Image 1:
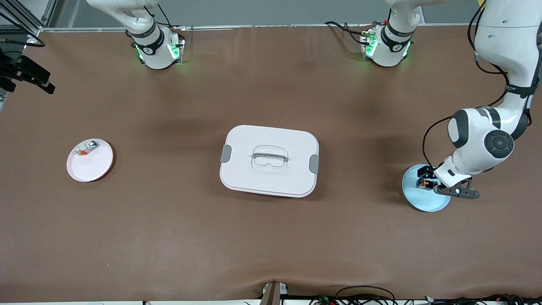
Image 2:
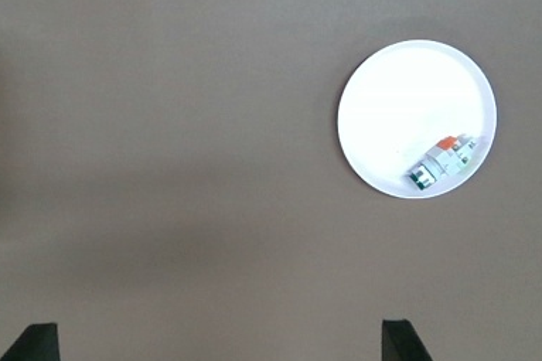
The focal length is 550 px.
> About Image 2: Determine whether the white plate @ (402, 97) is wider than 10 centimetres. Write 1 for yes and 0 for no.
1
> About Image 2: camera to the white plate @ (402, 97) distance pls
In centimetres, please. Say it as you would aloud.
Sixty-four centimetres
